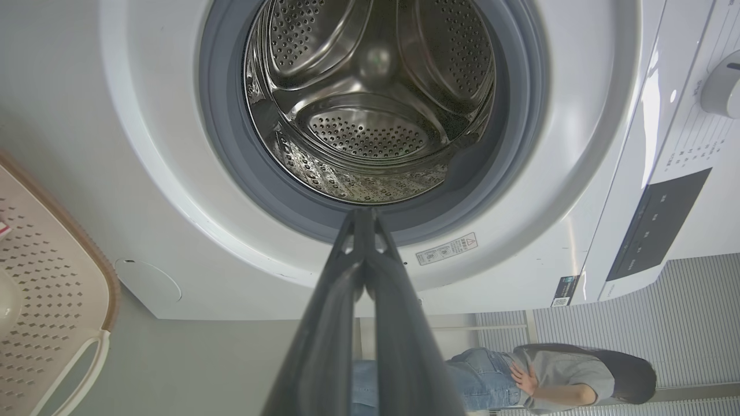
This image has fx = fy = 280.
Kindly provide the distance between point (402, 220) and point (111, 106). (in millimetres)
351 millimetres.

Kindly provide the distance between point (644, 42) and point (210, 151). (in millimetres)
431 millimetres.

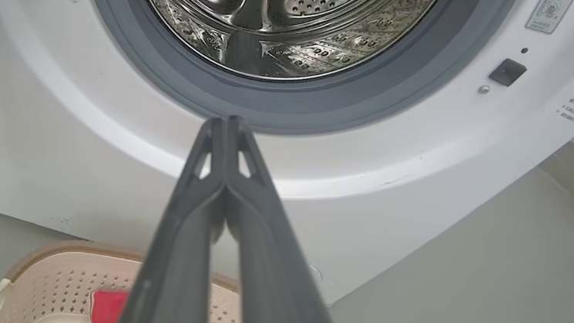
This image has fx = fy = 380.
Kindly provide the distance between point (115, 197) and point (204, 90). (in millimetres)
188 millimetres.

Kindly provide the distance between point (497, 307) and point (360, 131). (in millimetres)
727 millimetres.

